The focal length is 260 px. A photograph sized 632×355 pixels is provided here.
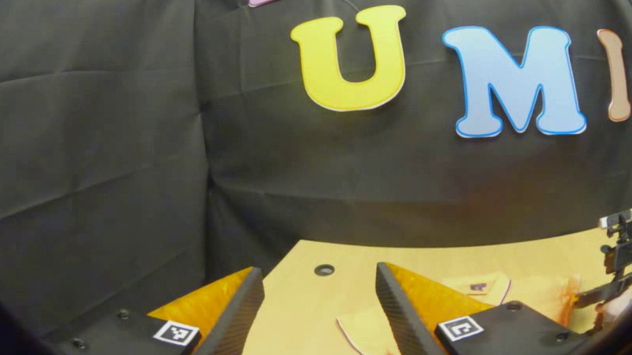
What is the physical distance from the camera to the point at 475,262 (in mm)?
572

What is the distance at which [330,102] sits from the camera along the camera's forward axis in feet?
2.26

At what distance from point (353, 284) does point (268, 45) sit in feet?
2.88

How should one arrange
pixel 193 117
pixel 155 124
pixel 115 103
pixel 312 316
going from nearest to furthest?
1. pixel 312 316
2. pixel 115 103
3. pixel 155 124
4. pixel 193 117

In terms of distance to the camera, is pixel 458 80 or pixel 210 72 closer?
pixel 458 80

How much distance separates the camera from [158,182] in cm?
77.0

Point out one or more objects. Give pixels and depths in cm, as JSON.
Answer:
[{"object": "table", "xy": [323, 270], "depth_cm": 67.7}, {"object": "collar", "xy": [482, 289], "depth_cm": 44.6}, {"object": "black cloth wall", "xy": [129, 126], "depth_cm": 65.9}]

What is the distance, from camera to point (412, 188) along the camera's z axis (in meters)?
0.66

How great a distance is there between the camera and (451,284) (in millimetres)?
514

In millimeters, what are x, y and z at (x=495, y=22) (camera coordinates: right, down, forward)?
(502, -468, 425)

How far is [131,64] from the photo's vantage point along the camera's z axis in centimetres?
62.6

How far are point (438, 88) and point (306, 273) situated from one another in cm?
68.2

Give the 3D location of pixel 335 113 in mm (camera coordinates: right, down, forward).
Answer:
(56, -208, 694)

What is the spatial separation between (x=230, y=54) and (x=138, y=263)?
0.93 metres

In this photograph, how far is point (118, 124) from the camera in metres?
0.62

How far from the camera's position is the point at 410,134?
62.6 centimetres

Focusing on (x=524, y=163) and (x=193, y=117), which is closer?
(x=524, y=163)

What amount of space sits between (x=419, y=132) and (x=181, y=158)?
0.82 metres
